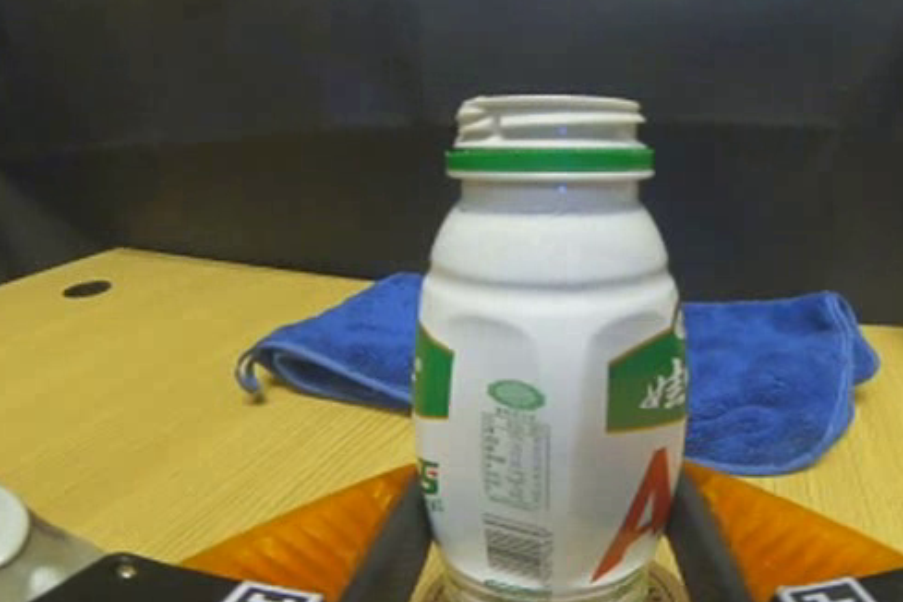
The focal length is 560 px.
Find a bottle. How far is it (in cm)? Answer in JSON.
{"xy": [553, 340], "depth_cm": 9.8}
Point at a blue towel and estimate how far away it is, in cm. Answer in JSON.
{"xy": [782, 353], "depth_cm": 30.6}
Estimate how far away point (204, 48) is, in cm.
46.6
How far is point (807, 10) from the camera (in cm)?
31.1
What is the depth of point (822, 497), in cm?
22.0
